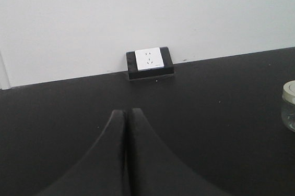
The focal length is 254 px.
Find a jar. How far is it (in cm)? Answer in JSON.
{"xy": [291, 105], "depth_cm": 45.1}
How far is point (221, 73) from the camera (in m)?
0.761
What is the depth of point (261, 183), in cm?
37.6
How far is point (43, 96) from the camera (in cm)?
77.8
